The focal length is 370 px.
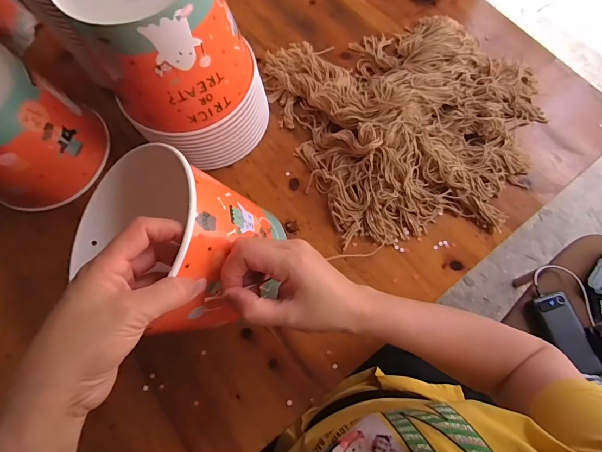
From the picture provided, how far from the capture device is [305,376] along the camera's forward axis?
0.41 meters

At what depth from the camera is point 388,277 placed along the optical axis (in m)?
0.44

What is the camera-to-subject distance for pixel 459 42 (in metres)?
0.48

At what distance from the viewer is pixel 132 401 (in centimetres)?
42.6

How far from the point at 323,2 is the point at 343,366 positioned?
1.752 ft

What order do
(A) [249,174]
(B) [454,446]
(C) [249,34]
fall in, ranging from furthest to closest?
(C) [249,34]
(A) [249,174]
(B) [454,446]

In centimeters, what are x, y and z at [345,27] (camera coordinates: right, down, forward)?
(7.0, -30.2, 56.4)

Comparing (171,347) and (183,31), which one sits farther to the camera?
(171,347)

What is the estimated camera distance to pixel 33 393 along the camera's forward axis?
0.21m

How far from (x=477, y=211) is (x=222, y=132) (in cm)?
32.4

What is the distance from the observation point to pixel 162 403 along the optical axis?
42.0 cm

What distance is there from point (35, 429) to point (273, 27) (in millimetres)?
559

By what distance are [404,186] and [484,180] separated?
10.5 centimetres

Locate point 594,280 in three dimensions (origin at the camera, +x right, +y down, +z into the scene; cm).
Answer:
(59.7, 11.0, 70.7)

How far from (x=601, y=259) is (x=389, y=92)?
59.6cm

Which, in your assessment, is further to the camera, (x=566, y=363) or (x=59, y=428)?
(x=566, y=363)

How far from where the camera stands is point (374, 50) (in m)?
0.54

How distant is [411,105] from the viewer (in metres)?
0.45

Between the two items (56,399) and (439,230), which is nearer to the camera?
(56,399)

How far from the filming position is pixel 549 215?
1.12m

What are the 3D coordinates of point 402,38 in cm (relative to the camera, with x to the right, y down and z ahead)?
(15.2, -27.8, 54.1)

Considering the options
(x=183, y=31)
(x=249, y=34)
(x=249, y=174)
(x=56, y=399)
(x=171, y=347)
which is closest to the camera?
(x=56, y=399)

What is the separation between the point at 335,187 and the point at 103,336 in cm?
29.9
